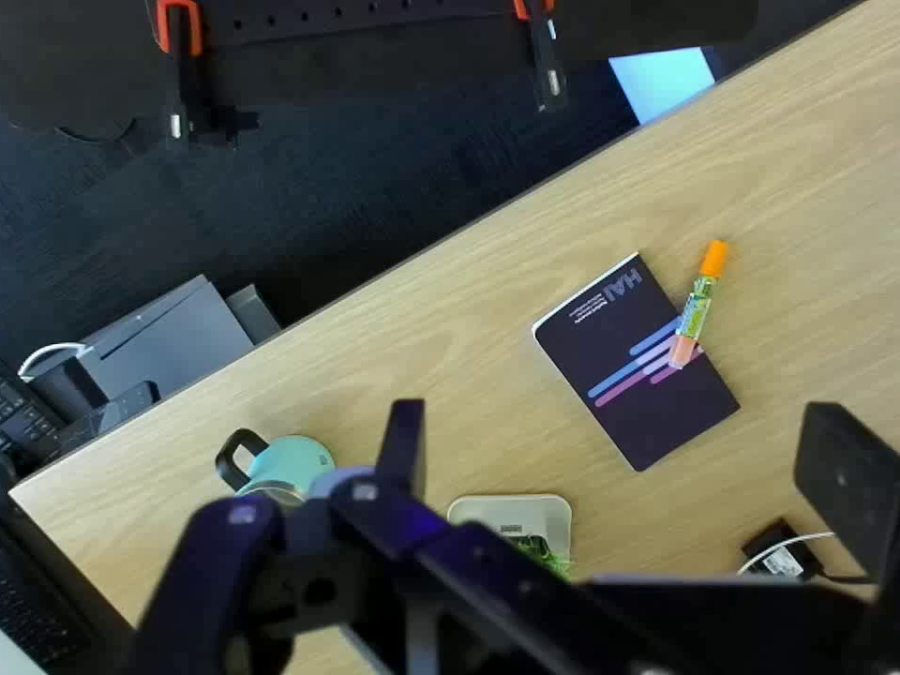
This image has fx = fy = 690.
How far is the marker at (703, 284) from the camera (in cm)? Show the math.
Actual size ≈ 13.5 cm
Edges: (676, 367), (719, 240)
Apparent size = √((719 − 676)² + (367 − 240)²) = 134 px
Distance from the camera = focal length × actual size ÷ apparent size = 690 × 13.5 ÷ 134 = 69.5 cm
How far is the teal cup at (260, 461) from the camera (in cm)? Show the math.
Actual size ≈ 9.9 cm
Edges: (220, 450), (315, 478)
Apparent size = √((315 − 220)² + (478 − 450)²) = 99 px
Distance from the camera = focal length × actual size ÷ apparent size = 690 × 9.9 ÷ 99 = 69.0 cm
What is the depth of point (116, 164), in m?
1.374
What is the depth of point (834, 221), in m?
0.690
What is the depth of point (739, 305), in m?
0.717
